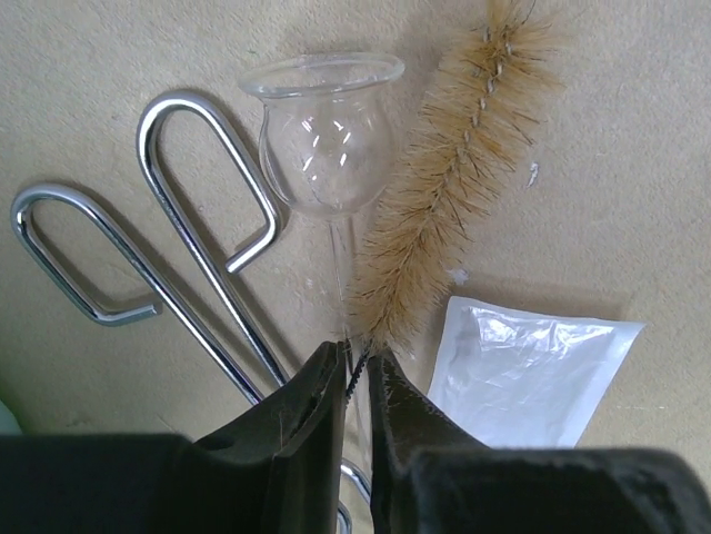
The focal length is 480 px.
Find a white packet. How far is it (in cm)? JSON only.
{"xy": [527, 364], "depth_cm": 15.9}
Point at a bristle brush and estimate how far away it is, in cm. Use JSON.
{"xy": [464, 152], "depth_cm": 12.8}
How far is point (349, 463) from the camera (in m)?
0.186
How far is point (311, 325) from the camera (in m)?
0.157
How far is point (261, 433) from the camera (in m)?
0.077
